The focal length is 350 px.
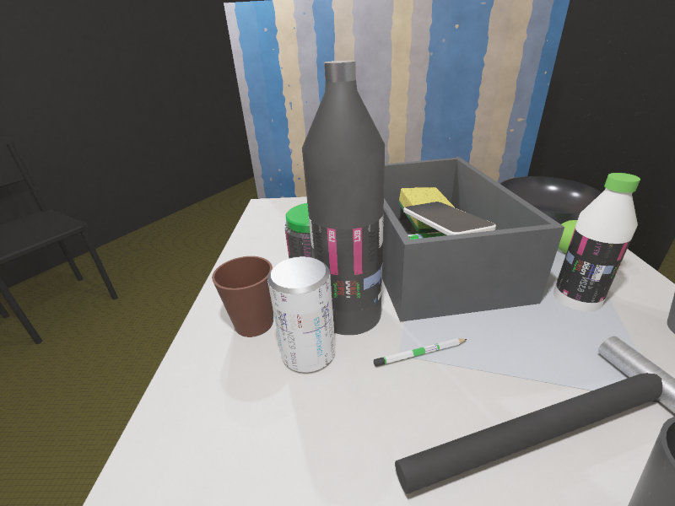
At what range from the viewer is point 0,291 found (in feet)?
5.03

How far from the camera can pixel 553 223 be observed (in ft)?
1.45

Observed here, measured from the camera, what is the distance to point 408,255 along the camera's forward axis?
421mm

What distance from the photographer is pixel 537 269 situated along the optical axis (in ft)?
1.51

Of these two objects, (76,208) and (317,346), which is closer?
(317,346)

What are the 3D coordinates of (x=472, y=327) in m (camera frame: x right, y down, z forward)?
(0.175, 0.097, 0.460)

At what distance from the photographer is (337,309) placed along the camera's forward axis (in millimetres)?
441

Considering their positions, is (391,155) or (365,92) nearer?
(365,92)

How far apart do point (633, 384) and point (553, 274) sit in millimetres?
228

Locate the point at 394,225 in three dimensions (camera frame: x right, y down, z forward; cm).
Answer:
(7.3, -3.5, 45.5)

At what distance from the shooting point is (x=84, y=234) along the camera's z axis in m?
1.76

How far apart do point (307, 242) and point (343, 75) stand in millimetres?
226

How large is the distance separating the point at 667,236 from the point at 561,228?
6.424ft

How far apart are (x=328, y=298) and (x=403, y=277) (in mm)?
111

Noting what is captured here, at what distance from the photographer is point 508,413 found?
1.169 feet

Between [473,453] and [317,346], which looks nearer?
[473,453]

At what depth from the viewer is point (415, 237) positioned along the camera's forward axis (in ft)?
1.82
